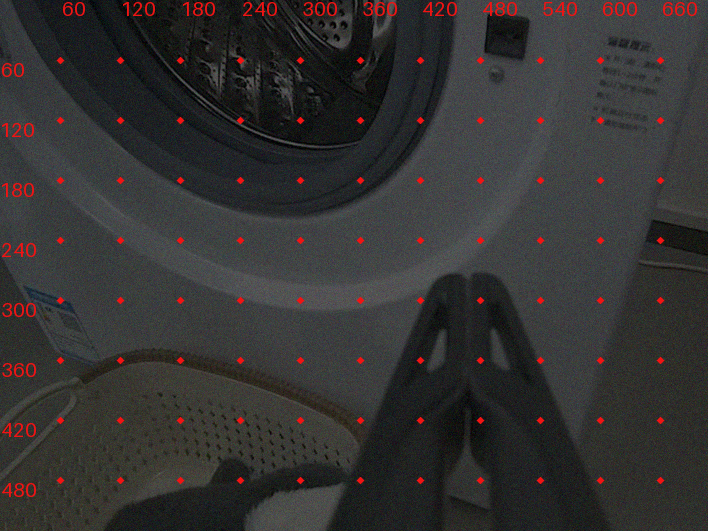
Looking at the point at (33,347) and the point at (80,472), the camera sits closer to the point at (80,472).
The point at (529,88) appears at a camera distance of 0.32 m.
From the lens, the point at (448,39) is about 0.33 m away.
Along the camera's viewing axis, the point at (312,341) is 0.52 m out.
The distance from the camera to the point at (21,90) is 0.53 m.
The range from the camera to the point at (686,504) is 0.58 m.
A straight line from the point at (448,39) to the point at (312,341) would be 0.28 m long.
